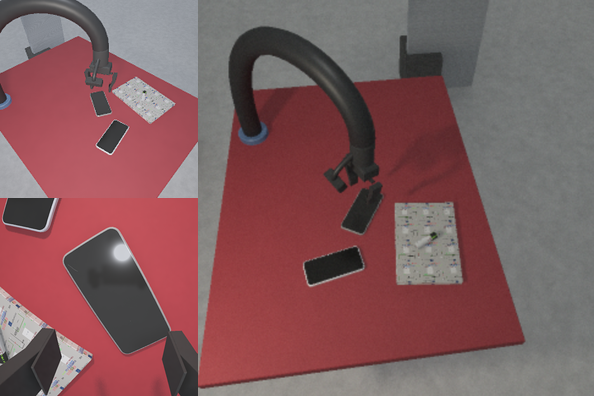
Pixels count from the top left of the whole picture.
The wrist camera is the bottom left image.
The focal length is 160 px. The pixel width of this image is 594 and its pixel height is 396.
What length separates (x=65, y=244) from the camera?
0.173m

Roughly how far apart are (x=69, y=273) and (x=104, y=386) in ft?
0.602

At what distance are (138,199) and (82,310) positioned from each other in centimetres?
14.1

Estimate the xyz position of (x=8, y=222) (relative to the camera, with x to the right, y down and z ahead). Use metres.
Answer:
(-0.112, -0.089, 0.164)

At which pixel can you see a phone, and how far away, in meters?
(117,290), 0.173 meters

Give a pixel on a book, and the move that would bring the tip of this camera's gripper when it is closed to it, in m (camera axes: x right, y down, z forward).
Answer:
[12, 325], offset (-0.130, 0.009, 0.110)

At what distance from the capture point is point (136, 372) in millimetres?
218

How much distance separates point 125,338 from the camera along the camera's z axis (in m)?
0.191

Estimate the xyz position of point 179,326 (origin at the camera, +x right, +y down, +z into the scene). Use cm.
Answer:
(10.1, 3.8, 18.5)

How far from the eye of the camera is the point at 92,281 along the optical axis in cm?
17.4

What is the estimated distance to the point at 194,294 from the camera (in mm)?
170

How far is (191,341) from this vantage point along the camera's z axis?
190 millimetres

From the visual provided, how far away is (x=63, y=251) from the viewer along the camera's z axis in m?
0.176

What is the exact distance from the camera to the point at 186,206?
0.457ft
